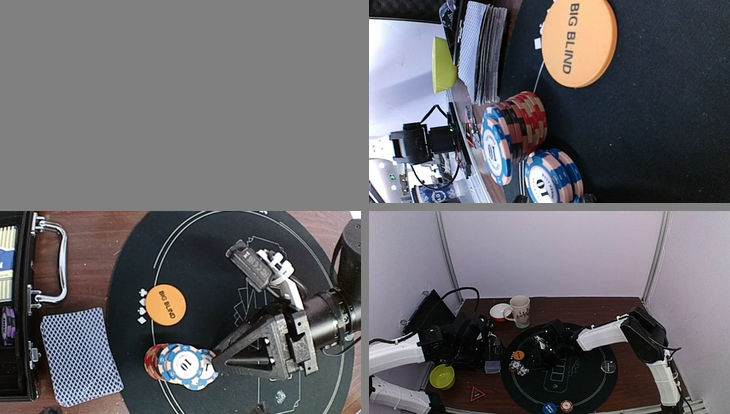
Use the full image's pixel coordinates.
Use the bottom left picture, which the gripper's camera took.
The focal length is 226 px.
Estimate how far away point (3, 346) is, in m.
0.19
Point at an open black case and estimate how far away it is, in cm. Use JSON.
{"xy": [0, 388], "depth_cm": 19.0}
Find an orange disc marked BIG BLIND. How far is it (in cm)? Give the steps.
Position in the image: (162, 305)
Endpoints: (166, 284), (166, 326)
Apparent size = 326 − 284 = 42 px
True size ≈ 5.0 cm
Depth = focal length × true size ÷ apparent size = 226 × 5.0 ÷ 42 = 26.9 cm
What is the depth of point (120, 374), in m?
0.23
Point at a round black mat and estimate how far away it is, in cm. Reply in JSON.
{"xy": [201, 227], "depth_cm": 31.1}
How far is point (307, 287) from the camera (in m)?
0.34
